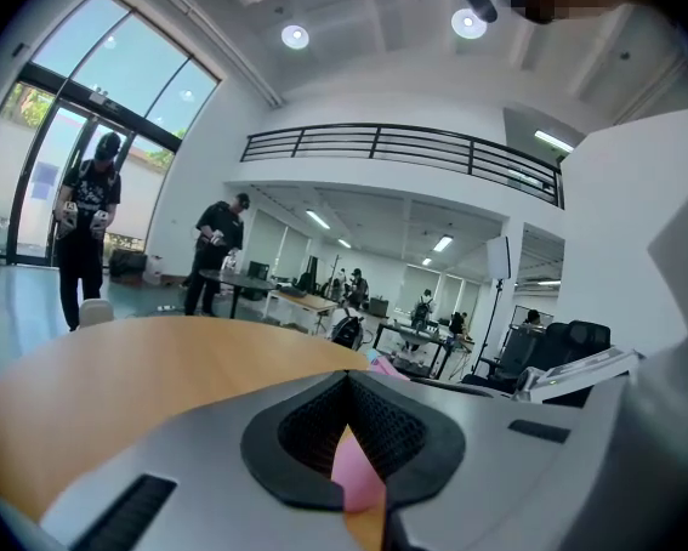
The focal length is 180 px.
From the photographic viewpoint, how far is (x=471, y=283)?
3.775 meters

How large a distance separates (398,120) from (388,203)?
121.1 cm

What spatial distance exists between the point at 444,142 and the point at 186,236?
3.985 meters

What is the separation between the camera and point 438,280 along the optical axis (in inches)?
157.15

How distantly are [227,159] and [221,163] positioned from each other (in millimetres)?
139

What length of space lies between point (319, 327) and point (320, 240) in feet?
7.468

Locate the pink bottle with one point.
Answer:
(356, 476)

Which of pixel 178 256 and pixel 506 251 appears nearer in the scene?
pixel 506 251

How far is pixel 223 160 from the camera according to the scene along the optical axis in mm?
2576

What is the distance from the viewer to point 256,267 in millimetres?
3739

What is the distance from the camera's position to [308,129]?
8.056ft

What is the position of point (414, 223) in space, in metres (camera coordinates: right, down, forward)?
(1.246, -0.924, 3.082)

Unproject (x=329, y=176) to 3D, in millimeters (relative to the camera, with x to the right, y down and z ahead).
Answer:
(-188, -1264, 2183)

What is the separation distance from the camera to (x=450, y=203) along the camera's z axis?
5.875 feet

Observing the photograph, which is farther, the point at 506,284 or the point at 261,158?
the point at 261,158

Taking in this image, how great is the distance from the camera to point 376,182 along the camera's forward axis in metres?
1.990

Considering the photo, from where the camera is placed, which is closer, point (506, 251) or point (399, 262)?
point (506, 251)

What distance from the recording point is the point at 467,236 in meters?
2.767
